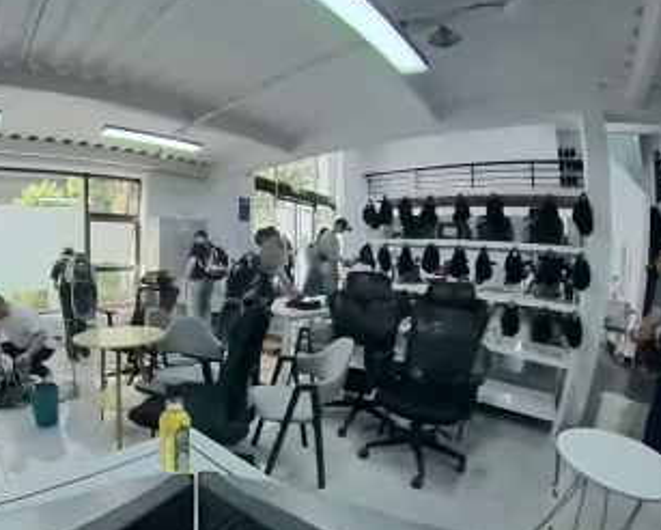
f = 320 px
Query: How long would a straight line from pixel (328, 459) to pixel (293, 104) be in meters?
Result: approximately 3.26 m
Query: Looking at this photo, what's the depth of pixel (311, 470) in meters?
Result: approximately 1.72 m
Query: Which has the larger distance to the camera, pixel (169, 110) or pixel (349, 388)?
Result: pixel (169, 110)
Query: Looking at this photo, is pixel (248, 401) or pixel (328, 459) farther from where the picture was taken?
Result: pixel (328, 459)
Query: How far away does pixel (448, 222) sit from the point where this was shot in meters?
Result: approximately 3.07 m
